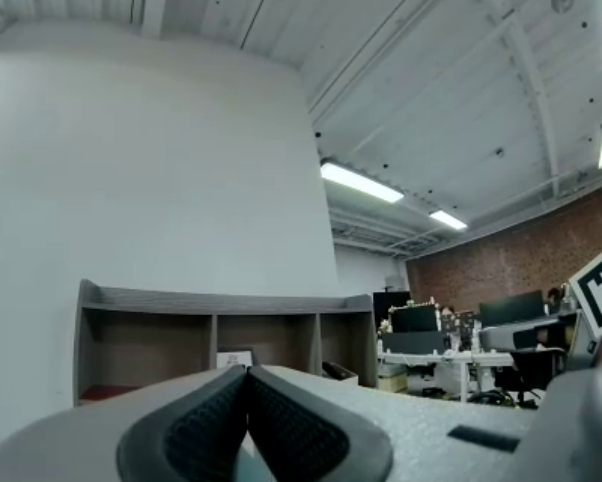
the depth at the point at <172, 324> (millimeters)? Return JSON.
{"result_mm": 510}
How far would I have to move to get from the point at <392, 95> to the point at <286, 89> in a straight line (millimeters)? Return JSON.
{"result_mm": 1006}
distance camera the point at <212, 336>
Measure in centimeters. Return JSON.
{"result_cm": 45.9}
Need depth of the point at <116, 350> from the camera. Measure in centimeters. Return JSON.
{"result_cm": 40.2}
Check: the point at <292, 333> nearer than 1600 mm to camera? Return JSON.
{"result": true}
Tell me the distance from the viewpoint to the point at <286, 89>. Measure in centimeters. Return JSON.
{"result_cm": 121.9}
